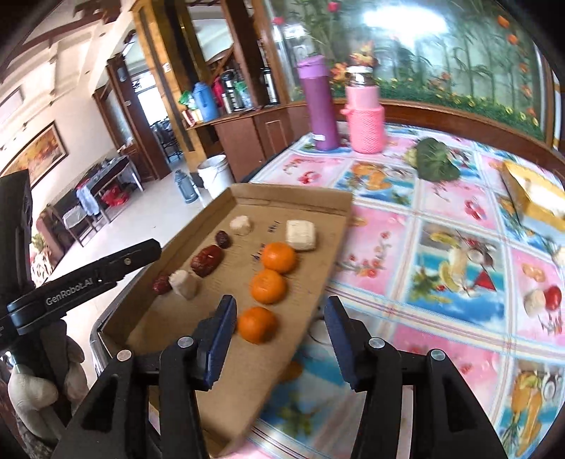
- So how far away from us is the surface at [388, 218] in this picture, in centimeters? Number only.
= 25.6
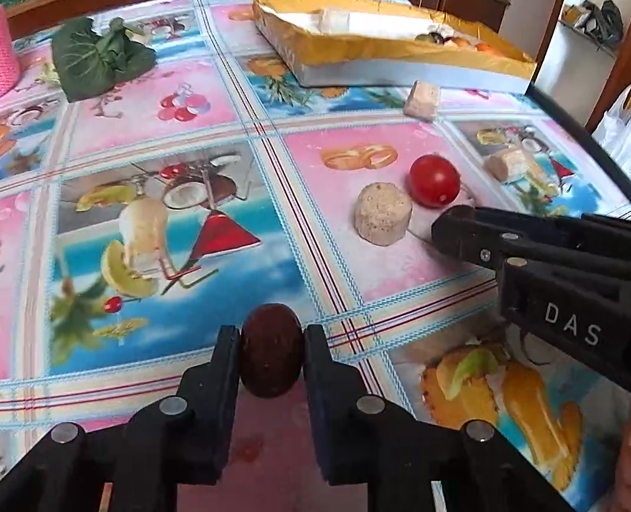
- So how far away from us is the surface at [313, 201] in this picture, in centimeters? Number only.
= 19.6
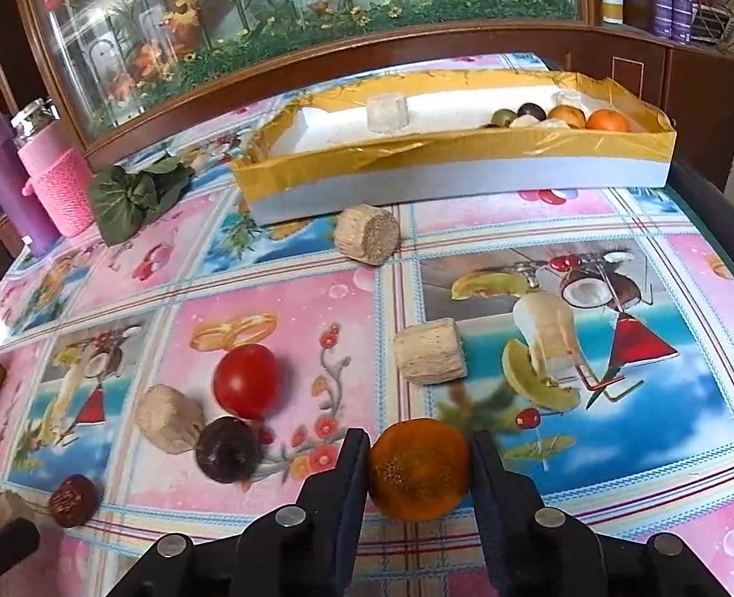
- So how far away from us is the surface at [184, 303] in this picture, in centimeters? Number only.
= 23.2
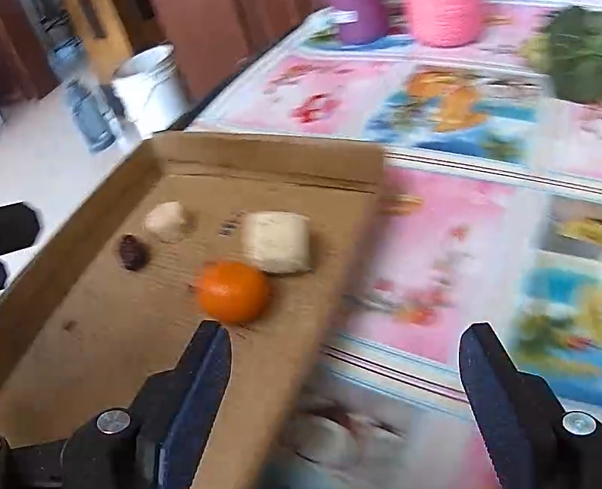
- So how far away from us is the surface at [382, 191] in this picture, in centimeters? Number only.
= 24.5
